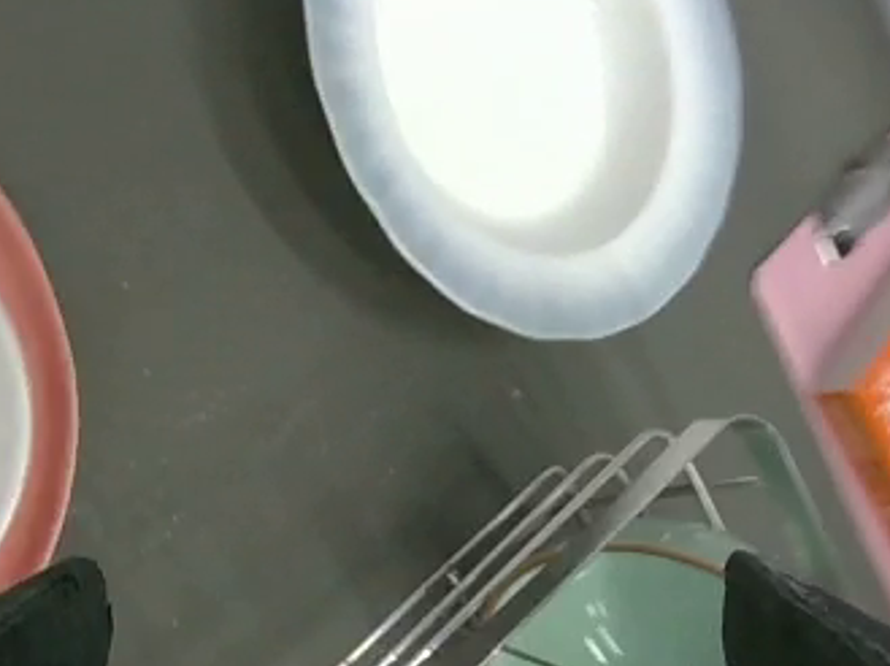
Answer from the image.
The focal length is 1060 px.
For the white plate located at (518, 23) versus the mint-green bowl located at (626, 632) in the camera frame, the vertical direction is up.
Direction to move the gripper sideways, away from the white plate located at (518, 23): left.
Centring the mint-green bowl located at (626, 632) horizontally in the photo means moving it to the left.
